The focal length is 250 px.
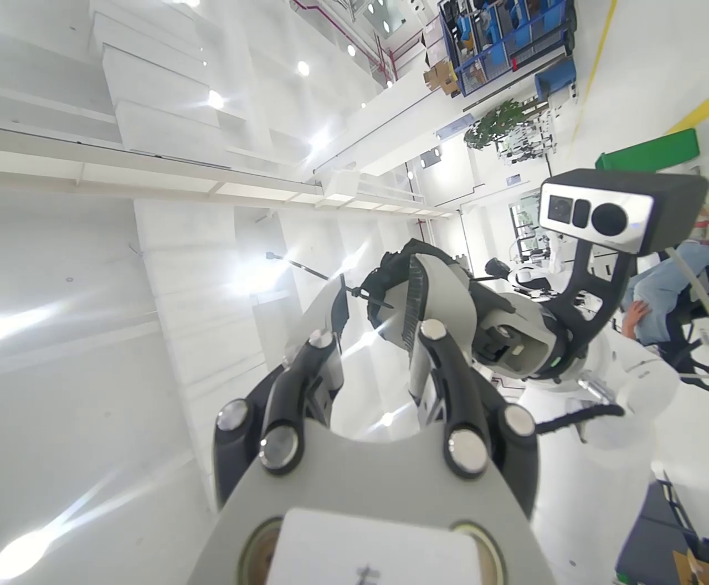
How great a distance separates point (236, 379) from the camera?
15.516ft

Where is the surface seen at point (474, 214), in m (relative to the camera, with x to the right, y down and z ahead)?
(2.800, -1.689, 6.990)

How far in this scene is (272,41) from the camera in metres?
5.026

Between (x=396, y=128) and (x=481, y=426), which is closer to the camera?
(x=481, y=426)

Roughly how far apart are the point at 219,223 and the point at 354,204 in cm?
303.6

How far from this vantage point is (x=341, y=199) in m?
5.872

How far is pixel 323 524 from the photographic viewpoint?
0.048 metres

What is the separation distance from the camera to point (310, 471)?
2.22 inches

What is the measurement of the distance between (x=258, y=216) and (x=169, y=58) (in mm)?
2693

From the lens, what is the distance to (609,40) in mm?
2411

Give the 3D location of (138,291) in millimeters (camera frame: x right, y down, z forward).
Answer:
(-3927, 289, 4098)

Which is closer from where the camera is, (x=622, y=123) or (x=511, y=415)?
(x=511, y=415)

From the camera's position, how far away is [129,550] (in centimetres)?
363.1

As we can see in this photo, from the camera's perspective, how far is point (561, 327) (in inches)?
7.13

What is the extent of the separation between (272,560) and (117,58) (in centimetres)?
601.0

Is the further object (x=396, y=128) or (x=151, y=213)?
(x=396, y=128)

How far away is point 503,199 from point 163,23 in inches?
291.43
